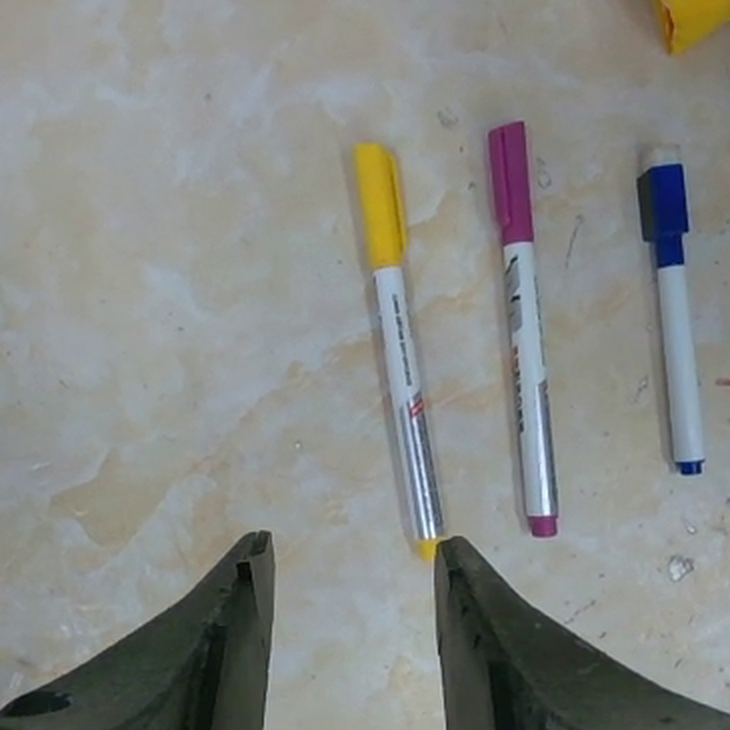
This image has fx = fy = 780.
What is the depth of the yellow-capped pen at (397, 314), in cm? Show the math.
Actual span ≈ 14.0 cm
Endpoints: (373, 145), (432, 558)
Span in the image = √((432 − 373)² + (558 − 145)²) = 417 px
Depth = focal length × actual span / span in the image = 780 × 14.0 / 417 = 26.2 cm
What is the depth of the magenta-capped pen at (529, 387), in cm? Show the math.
Actual span ≈ 13.8 cm
Endpoints: (506, 127), (543, 537)
Span in the image = √((543 − 506)² + (537 − 127)²) = 412 px
Depth = focal length × actual span / span in the image = 780 × 13.8 / 412 = 26.1 cm
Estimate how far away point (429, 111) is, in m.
0.268
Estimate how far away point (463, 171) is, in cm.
26.9
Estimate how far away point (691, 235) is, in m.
0.270
